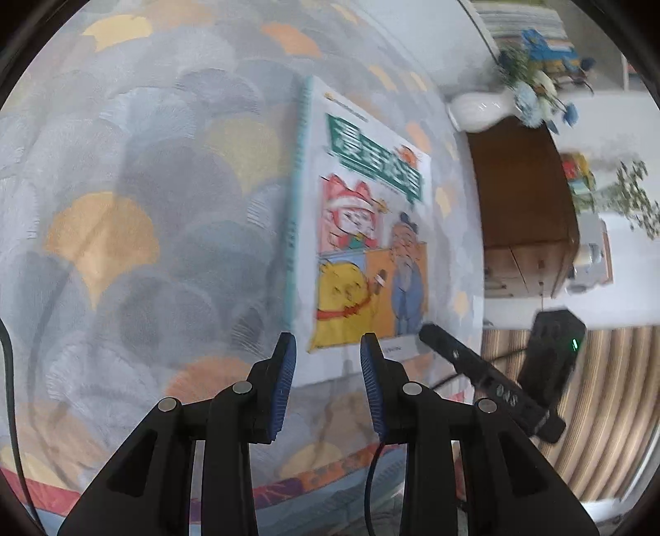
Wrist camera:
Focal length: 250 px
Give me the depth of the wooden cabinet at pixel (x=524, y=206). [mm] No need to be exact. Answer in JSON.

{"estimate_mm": 404}

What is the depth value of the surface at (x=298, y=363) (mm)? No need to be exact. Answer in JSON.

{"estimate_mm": 133}

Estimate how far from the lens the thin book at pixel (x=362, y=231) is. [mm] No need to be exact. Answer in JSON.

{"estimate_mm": 175}

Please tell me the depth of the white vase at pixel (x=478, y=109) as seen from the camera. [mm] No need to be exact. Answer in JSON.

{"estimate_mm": 371}

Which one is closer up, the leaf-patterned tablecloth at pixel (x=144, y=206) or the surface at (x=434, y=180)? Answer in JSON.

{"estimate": "leaf-patterned tablecloth at pixel (x=144, y=206)"}

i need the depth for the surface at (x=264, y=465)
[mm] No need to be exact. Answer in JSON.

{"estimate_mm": 111}

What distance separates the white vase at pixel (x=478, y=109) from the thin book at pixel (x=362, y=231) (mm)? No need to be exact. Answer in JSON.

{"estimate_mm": 467}

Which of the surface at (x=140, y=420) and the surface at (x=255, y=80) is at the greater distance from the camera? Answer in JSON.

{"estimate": "surface at (x=255, y=80)"}

